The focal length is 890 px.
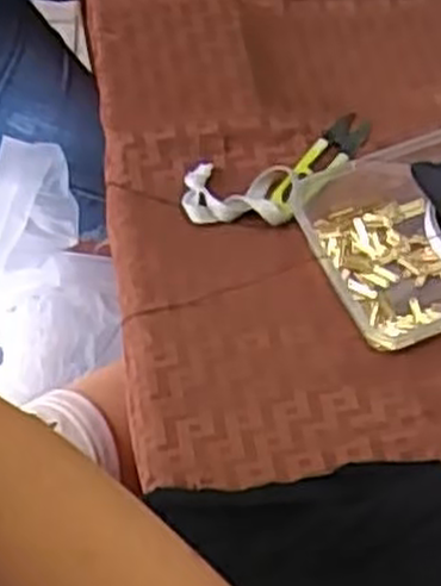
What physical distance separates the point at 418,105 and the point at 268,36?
0.112 metres

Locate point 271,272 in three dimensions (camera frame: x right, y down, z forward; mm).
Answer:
(30, -12, 524)

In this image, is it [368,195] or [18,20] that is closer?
[368,195]

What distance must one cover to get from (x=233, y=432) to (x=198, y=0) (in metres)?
0.308

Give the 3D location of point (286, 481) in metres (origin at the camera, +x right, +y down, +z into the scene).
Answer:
(0.034, 0.098, 0.454)

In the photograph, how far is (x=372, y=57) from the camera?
24.61 inches

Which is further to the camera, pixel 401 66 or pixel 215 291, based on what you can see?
pixel 401 66

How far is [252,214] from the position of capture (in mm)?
550

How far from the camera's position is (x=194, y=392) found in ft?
1.616

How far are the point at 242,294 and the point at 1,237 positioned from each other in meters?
0.335

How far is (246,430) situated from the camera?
48.0cm

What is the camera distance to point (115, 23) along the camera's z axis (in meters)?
0.624

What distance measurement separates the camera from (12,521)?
300 mm

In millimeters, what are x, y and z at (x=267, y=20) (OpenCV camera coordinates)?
(34, -185, 635)

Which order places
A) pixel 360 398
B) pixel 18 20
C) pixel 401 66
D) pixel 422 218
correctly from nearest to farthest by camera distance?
pixel 360 398 → pixel 422 218 → pixel 401 66 → pixel 18 20

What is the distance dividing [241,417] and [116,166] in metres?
0.188

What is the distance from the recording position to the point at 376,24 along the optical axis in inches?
25.19

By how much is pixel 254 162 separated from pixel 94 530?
0.316 meters

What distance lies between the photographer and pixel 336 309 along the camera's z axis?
50.9 centimetres

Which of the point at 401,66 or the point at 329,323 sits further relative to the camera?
the point at 401,66

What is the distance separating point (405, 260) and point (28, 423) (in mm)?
277

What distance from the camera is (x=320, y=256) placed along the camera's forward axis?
0.502 meters

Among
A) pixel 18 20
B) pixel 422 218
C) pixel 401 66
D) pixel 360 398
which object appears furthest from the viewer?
pixel 18 20
